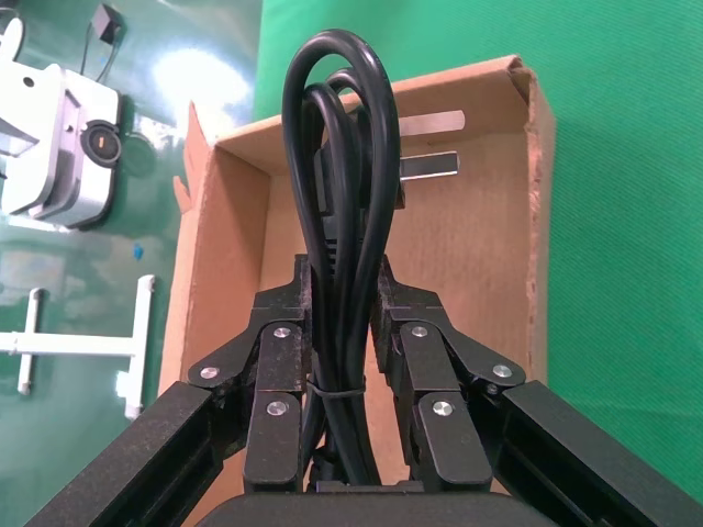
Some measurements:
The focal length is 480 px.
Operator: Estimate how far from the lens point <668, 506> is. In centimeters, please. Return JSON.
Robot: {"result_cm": 7.9}
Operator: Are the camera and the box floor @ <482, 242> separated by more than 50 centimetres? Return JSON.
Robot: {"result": false}
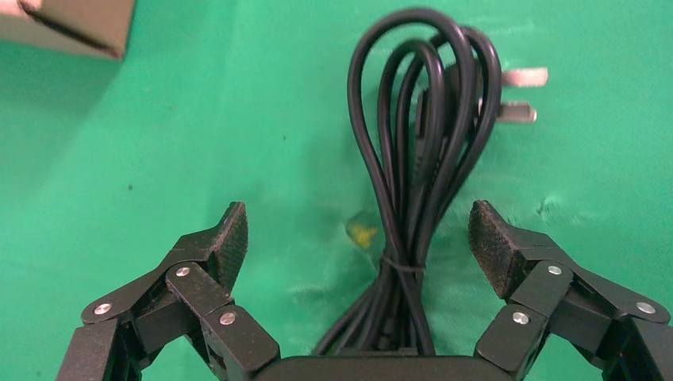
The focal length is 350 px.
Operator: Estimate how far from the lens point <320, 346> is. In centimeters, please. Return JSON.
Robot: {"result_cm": 16.0}
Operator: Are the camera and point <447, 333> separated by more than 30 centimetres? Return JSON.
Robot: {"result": false}
